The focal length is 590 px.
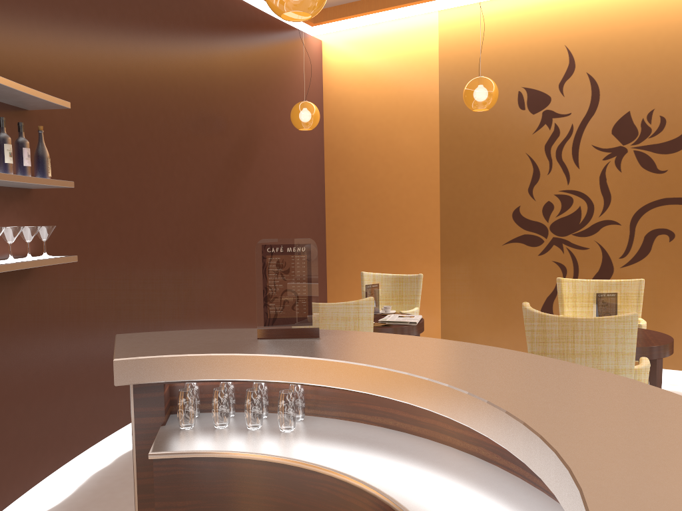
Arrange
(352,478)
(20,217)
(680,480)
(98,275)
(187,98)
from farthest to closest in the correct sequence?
(187,98) > (98,275) > (20,217) > (352,478) > (680,480)

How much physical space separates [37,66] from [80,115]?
0.46 metres

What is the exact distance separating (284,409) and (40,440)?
6.86ft

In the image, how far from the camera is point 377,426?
2187mm

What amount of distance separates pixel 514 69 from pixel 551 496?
540 cm

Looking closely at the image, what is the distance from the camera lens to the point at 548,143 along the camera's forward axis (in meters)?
6.05

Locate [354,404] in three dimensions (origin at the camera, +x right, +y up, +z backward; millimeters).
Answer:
(52, -564, -2236)

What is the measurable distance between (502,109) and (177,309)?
12.8 ft

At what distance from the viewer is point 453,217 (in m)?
6.60

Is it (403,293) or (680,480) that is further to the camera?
(403,293)

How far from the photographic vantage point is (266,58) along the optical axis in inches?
248

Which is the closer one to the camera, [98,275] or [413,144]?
[98,275]

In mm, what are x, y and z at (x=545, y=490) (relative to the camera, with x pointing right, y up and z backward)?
(565, -650, -1634)

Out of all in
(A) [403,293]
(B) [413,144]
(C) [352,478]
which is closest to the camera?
(C) [352,478]

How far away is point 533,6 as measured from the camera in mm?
6036

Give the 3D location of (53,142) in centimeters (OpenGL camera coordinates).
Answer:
(-174, 68, -358)

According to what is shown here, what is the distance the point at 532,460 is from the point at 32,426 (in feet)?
9.88

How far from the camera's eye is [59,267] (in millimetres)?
3631

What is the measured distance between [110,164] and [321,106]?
143 inches

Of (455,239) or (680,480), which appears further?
(455,239)

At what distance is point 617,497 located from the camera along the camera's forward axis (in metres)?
1.02

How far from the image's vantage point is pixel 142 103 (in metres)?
4.56

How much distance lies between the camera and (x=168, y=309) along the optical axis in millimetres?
4890
